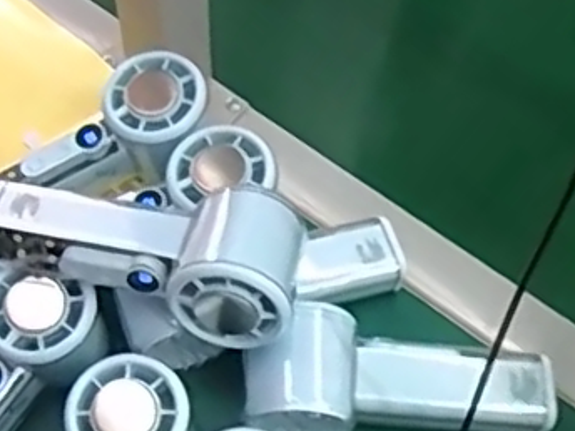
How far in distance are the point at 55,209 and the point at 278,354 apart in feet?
0.420

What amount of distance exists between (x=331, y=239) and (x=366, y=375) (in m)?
0.078

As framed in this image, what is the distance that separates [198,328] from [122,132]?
127mm

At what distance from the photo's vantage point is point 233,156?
50.2 cm

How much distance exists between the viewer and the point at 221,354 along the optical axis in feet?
1.627

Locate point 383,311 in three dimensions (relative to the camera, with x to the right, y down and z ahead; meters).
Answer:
(0.053, 0.053, 0.518)

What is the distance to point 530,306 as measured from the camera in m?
0.658

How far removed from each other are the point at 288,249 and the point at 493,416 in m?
0.131

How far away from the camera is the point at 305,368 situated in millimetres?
442

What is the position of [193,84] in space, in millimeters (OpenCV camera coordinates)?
(-52, -71, 512)

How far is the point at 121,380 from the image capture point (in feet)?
1.401

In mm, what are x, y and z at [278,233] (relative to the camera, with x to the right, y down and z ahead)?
(-4, 8, 443)

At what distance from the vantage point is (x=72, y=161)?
507 millimetres

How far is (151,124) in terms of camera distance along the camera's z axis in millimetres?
502

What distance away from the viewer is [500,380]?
1.531 feet

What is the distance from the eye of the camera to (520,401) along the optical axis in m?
0.464

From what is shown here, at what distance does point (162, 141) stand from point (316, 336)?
138 mm
